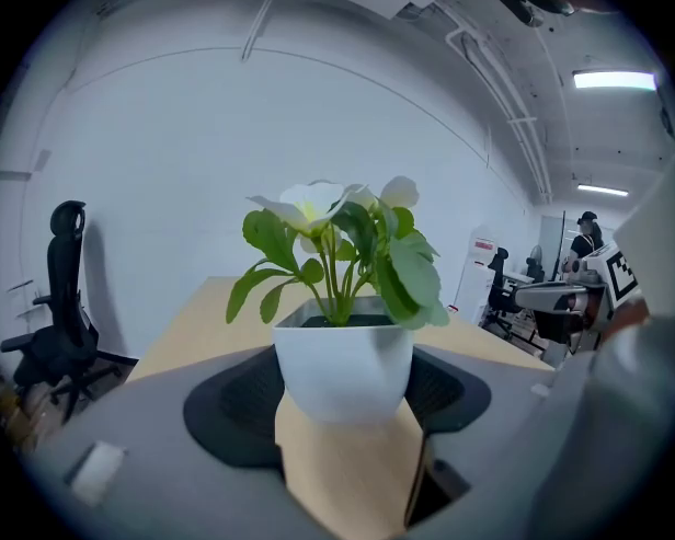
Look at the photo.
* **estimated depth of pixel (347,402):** 2.9 inches
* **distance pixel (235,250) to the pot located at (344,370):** 33.6 inches
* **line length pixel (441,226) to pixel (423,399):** 58.9 inches
